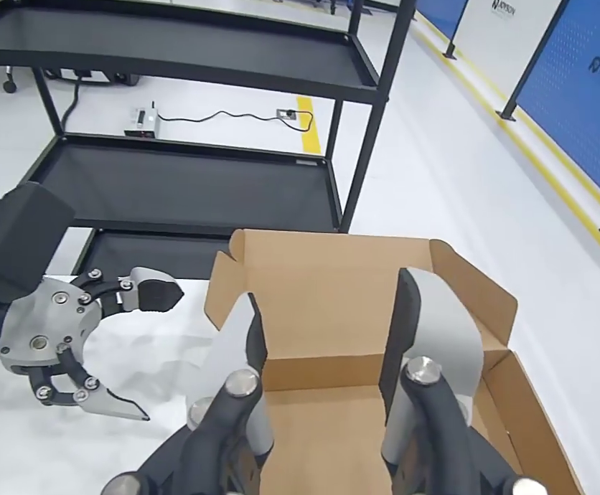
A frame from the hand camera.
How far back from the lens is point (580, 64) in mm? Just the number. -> 1530
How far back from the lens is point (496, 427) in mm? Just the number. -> 355
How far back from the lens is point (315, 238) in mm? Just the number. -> 538
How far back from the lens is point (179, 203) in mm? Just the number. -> 833
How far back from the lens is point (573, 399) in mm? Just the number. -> 919
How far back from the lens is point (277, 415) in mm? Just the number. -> 360
